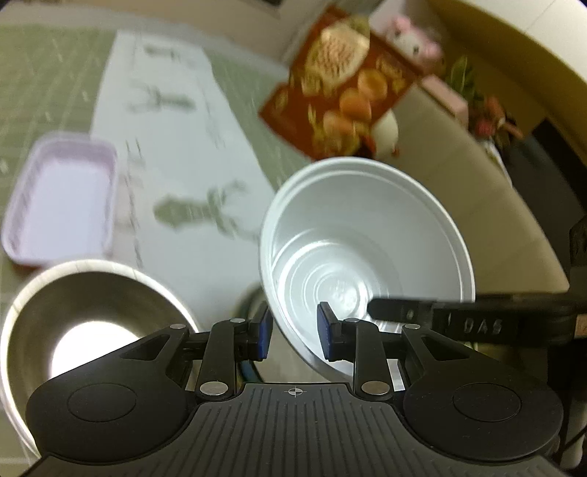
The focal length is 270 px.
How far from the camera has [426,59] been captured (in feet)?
3.411

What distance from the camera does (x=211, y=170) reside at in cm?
40.5

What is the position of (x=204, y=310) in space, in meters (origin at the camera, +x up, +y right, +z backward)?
(-0.070, -0.093, -0.272)

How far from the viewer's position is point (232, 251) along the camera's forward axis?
1.114 feet

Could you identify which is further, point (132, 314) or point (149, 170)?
point (149, 170)

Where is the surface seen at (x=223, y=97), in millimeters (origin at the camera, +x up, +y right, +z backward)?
(354, -169, -584)

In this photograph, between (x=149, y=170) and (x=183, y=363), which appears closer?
(x=183, y=363)

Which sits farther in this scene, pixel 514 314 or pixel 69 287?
pixel 69 287

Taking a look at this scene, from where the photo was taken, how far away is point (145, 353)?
0.076 m

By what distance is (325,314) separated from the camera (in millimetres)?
125

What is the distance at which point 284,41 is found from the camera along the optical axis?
1.771 m

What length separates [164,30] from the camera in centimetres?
67.5

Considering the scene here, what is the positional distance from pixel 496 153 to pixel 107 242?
963 mm

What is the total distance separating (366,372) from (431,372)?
0.019 metres

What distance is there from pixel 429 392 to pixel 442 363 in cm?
1.5

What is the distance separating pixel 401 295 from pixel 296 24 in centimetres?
229.6

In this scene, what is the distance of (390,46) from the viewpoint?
0.494m

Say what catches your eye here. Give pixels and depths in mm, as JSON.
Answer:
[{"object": "white plastic bowl", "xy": [367, 257], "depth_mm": 196}, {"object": "red quail-egg bag", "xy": [341, 84], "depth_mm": 554}, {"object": "lavender rectangular tray", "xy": [62, 205], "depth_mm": 221}]
